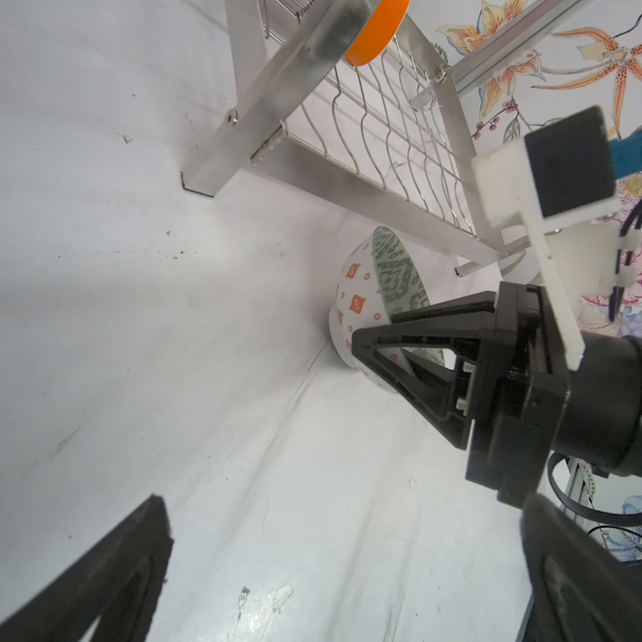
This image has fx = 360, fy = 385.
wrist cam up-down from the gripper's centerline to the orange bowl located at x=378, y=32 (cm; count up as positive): +14.8
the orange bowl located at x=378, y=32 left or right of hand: right
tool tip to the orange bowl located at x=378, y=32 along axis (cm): 30.5
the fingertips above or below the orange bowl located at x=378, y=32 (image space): below
